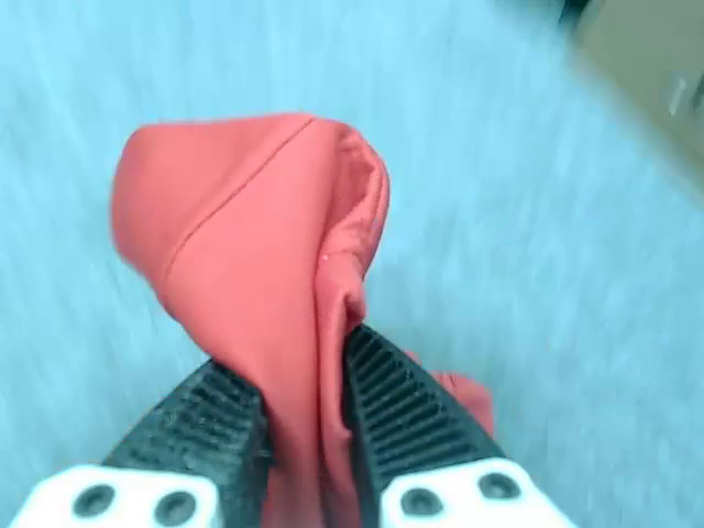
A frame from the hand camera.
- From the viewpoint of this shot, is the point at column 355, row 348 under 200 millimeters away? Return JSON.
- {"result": true}
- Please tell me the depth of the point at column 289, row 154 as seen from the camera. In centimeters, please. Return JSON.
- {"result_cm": 10.8}
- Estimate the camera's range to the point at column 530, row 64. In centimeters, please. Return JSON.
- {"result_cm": 38.8}
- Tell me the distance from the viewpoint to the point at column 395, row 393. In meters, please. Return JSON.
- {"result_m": 0.101}
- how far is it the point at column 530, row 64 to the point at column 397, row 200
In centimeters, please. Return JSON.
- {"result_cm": 16.4}
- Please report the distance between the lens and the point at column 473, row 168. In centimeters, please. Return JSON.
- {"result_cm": 34.7}
